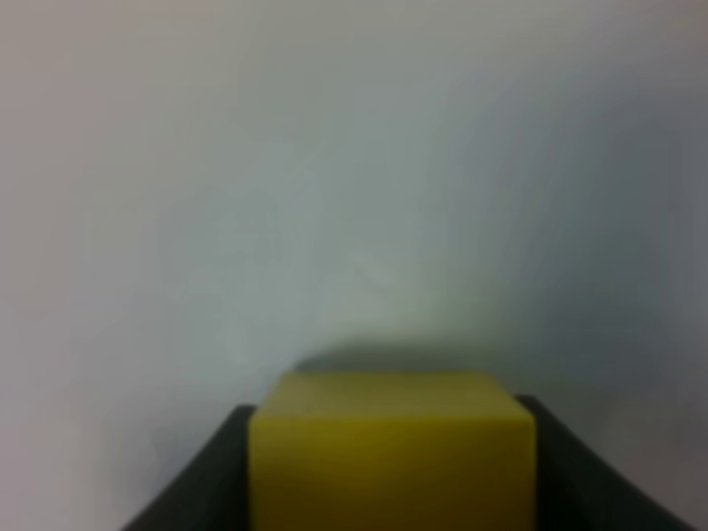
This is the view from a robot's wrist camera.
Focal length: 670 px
[request] The yellow cube at column 393, row 441 closer than point column 472, row 134? (Y/N)
[reply] Y
[request] How far away from the viewer does point column 205, row 127 sit? Answer in a sentence.
[reply] The z-distance from the camera to point column 205, row 127 is 0.141 m.
[request] Find the distance between point column 419, row 155 and the camera. Answer in a sentence.
[reply] The camera sees point column 419, row 155 at a depth of 0.133 m.
[request] Am I right that point column 684, row 37 is closer to the camera than point column 339, row 397, or not? (Y/N)
[reply] N
